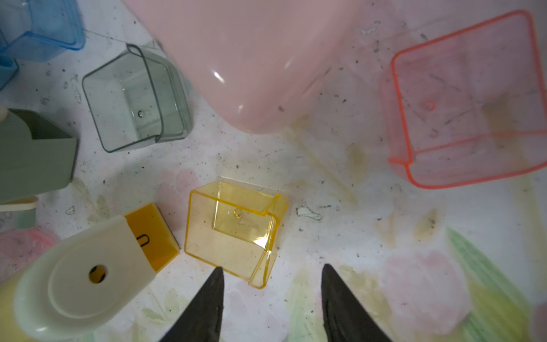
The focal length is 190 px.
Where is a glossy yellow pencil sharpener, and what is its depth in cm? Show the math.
Position in the image: (82, 279)
Opposite edges: (58, 243), (109, 320)
Span in pixels = √((109 − 58)² + (320 − 243)²) = 92 px
Real span ≈ 4.6 cm
Distance from the camera = focal length × real span / span in pixels = 190 × 4.6 / 92 = 9.5 cm
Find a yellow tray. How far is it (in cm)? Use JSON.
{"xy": [234, 233], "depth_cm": 15.3}
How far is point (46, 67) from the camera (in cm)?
16.9
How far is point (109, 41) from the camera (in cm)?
15.1
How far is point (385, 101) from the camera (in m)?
0.12
